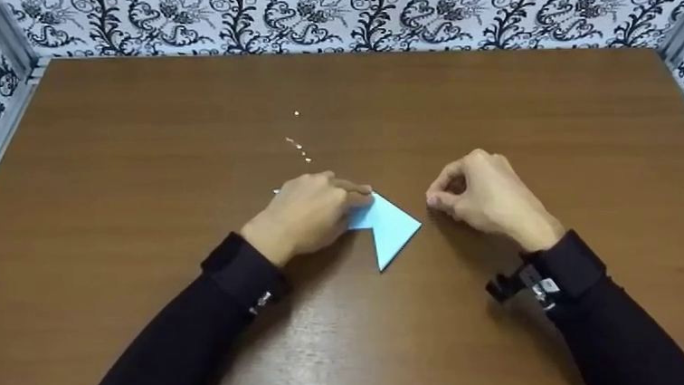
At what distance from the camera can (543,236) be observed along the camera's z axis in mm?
495

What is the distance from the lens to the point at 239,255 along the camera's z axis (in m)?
0.50

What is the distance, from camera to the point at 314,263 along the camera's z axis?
61.2 centimetres

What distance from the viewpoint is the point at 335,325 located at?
1.847 feet

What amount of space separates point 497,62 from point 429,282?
47.3 centimetres

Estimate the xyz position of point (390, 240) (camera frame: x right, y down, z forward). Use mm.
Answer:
(63, 63, 626)

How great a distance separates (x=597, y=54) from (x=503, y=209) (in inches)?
21.06

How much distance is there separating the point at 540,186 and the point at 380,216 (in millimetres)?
243

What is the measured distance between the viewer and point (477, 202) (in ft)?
1.78

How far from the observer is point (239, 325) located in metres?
0.52

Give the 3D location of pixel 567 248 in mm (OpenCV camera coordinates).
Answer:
(226, 56, 488)

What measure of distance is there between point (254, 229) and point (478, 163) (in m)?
0.27

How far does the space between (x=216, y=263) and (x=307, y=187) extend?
137 mm

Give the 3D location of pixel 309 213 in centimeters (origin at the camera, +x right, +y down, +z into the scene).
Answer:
(-3.8, 2.4, 53.8)

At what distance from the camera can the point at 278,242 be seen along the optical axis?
1.680 ft

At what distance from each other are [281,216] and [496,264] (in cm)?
28.4

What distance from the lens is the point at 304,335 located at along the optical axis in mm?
555

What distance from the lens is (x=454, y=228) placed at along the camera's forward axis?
642mm
